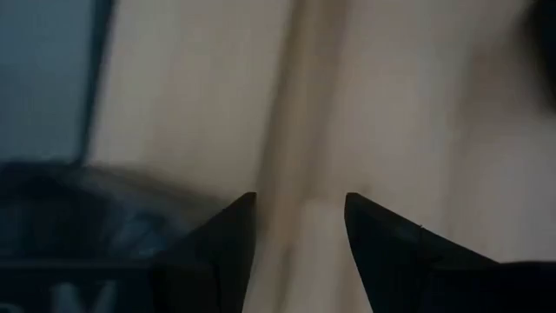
Nearer to camera: the point at <437, 139>, or the point at <148, 84>?
a: the point at <148, 84>
b: the point at <437, 139>
b
Work out how far the point at <301, 76> is from the camera's viewpoint.
a: 6 cm
b: 30 cm
c: 17 cm
d: 10 cm
b
Please tell me the depth of the point at <511, 33> as seen from the camera.
a: 25 cm
b: 48 cm
a
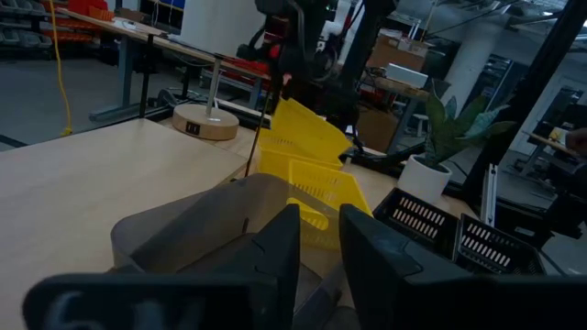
Nearer to camera: the point at <36, 119>, or the point at <113, 104>?
a: the point at <113, 104>
b: the point at <36, 119>
b
Work out how far the point at <367, 260> is from the camera's viewpoint.
a: 4 cm
b: 29 cm
c: 8 cm
d: 15 cm
c
Please tell me the depth of the point at <19, 132> as seen from the camera.
a: 92 cm
b: 204 cm
c: 137 cm
b
